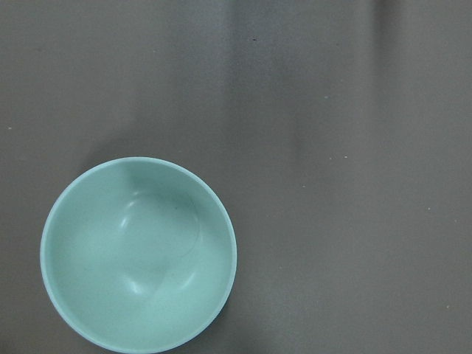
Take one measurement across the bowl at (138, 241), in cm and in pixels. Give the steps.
Real span ~ 13.4 cm
Opposite edges: (40, 255), (236, 255)
Span in pixels = 236 - 40 = 196 px
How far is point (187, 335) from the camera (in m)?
0.23
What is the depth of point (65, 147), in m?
0.29
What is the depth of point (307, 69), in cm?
28.9
